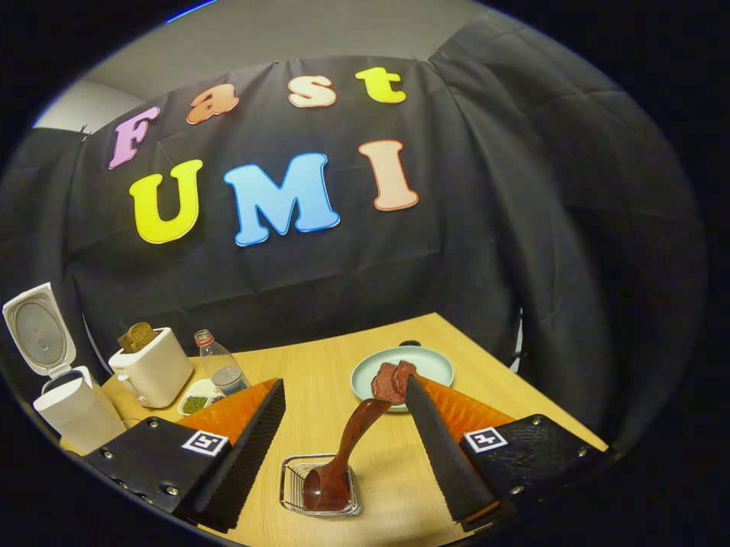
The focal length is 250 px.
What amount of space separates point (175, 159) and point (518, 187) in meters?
1.214

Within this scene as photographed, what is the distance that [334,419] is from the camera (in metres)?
0.356

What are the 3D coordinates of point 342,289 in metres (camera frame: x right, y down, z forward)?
(-0.073, 0.058, 0.805)

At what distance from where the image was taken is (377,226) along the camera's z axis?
0.793 meters

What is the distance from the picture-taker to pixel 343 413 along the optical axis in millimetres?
370

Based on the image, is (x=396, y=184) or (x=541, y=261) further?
(x=396, y=184)

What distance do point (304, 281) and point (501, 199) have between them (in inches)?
28.48

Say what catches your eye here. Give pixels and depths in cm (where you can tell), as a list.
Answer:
- tabletop (342, 380): 47.5 cm
- wire holder (293, 486)

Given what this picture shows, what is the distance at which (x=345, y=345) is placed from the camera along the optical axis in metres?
0.624

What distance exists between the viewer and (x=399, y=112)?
2.477ft

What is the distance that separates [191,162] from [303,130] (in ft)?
1.430

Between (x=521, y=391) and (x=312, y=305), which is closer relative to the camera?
(x=521, y=391)

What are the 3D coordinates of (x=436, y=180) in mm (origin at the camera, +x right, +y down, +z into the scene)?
(259, -371, 786)

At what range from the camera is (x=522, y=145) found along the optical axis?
0.572 metres

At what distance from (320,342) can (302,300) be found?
0.193 m

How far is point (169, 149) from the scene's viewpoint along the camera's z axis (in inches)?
23.60

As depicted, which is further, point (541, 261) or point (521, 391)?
point (541, 261)

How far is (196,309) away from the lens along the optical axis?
72.5cm
